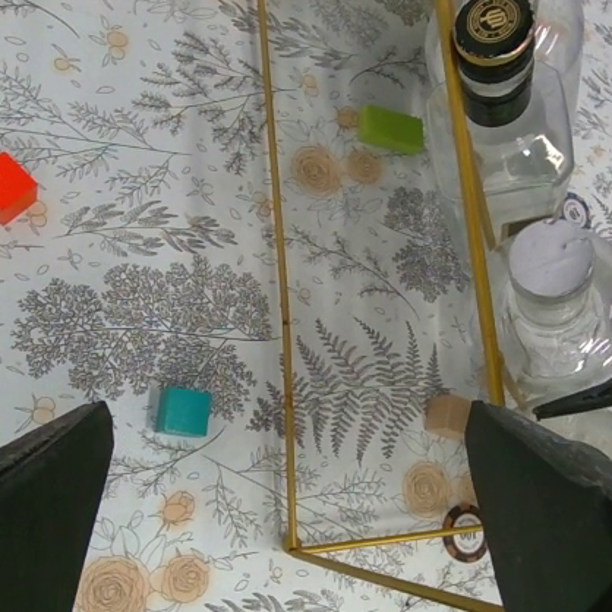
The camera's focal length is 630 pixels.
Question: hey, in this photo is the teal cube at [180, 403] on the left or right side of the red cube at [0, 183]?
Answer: right

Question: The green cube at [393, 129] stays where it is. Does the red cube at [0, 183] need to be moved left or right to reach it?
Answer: right

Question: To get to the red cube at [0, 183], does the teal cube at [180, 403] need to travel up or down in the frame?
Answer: up

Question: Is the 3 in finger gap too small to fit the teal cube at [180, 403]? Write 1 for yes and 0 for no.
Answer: 0

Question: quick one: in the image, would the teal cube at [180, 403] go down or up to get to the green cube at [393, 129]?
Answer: up

